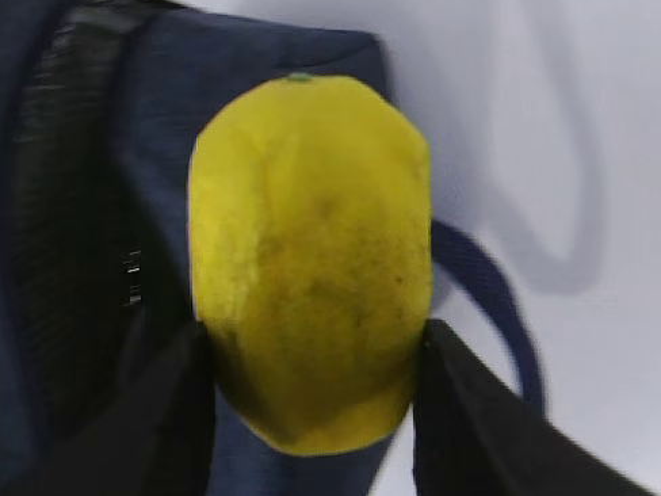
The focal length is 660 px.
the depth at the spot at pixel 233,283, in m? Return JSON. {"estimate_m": 0.108}
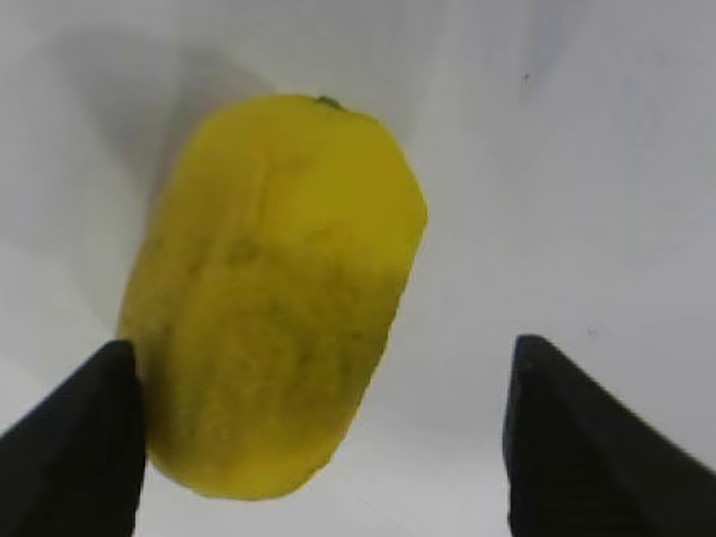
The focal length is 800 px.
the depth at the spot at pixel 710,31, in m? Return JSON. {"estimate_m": 0.162}
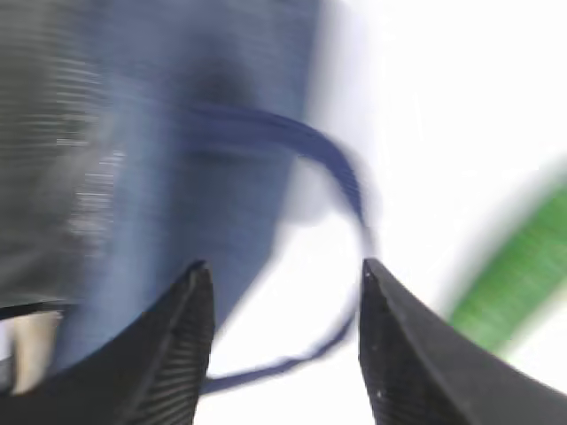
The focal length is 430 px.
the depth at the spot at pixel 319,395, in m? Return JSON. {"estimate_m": 0.333}
